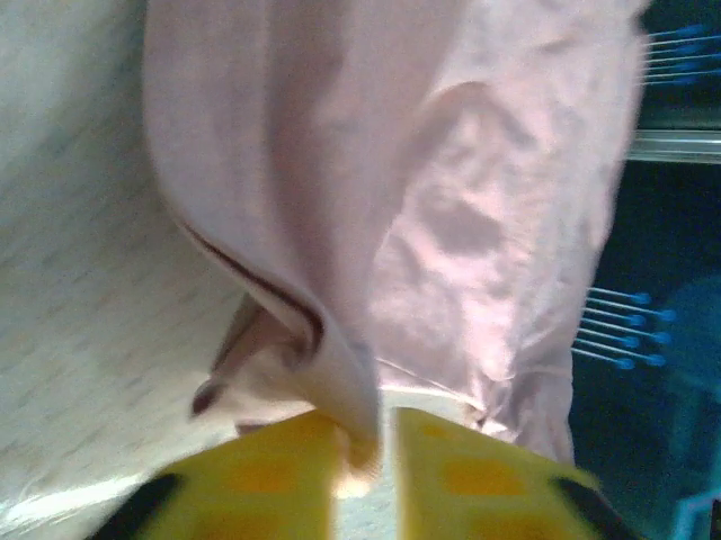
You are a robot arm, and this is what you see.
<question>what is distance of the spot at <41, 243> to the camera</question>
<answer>approx. 0.101 meters</answer>
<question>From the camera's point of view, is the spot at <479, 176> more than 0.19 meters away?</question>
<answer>yep</answer>
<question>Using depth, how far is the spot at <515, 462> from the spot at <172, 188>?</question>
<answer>approx. 0.102 meters</answer>
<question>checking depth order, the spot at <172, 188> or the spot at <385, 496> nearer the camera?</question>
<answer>the spot at <172, 188></answer>
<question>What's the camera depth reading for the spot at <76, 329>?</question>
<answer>approx. 0.110 meters</answer>
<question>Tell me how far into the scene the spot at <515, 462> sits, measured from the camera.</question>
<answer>approx. 0.066 meters</answer>
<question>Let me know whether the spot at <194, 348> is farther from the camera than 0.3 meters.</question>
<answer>nope</answer>
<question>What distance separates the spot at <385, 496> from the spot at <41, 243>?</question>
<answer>approx. 0.248 meters</answer>
